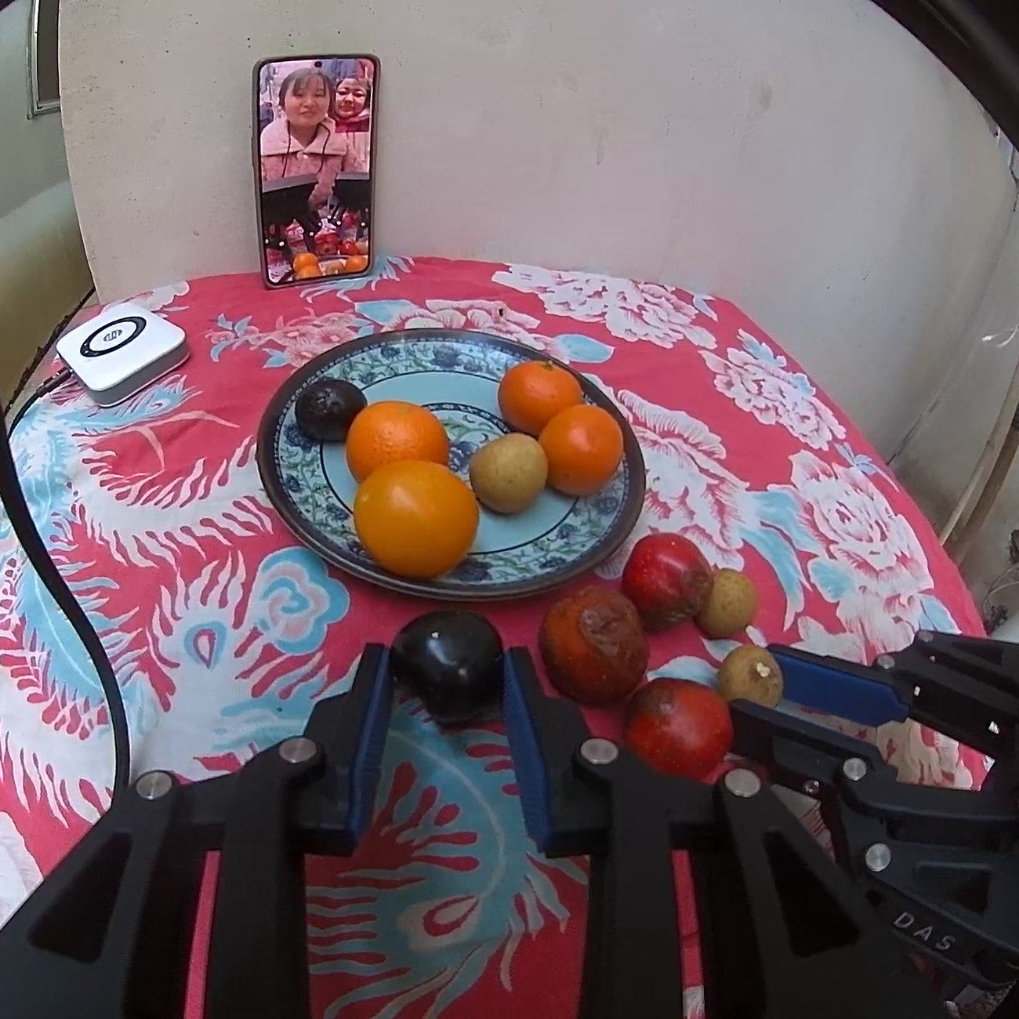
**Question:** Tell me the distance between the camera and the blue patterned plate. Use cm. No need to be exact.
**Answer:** Approx. 16 centimetres

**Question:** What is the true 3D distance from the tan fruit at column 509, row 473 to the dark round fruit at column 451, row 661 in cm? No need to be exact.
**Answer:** Approx. 7 centimetres

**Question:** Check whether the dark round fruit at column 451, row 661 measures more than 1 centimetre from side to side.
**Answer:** Yes

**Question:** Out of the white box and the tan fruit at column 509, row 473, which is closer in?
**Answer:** The tan fruit

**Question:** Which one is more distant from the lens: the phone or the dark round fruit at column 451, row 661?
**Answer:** The phone

